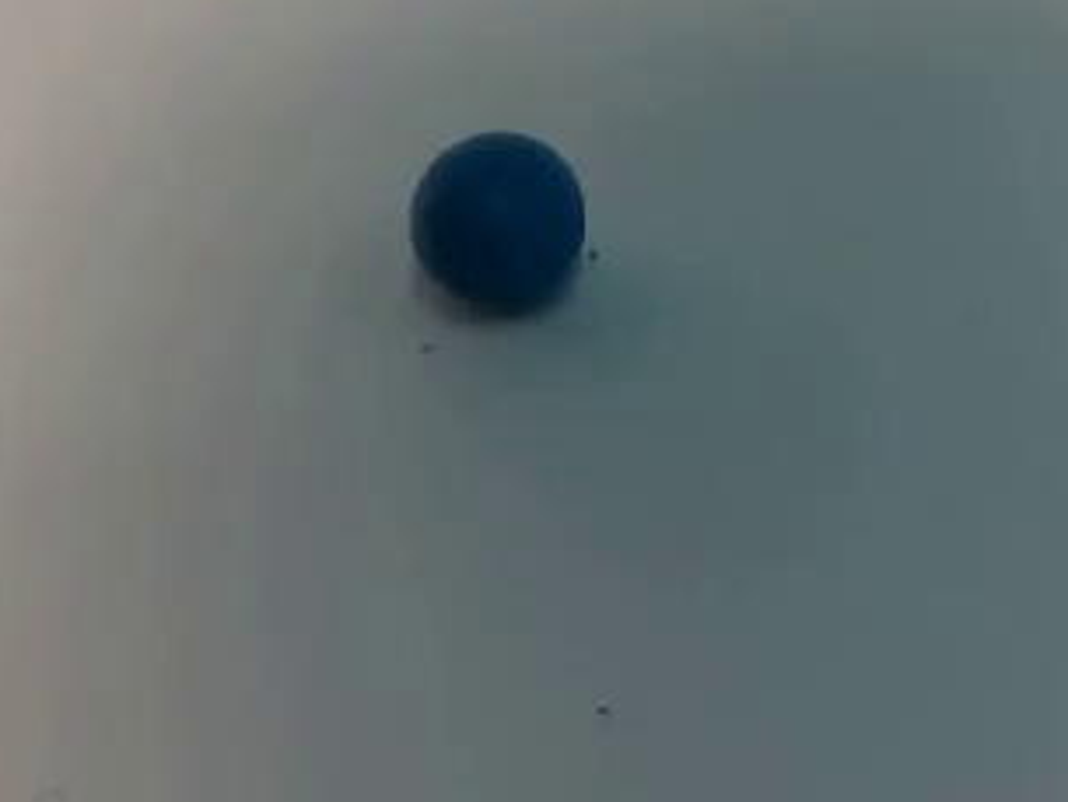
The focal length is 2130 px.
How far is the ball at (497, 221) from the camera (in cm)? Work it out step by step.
True size ≈ 4.4 cm
Edge pixels: (497, 134), (497, 313)
Size in pixels = 313 - 134 = 179 px
Distance from the camera = focal length × true size / size in pixels = 2130 × 4.4 / 179 = 52.4 cm
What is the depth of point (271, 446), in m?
0.52
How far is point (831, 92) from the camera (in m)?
0.58
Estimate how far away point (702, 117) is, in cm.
58.2
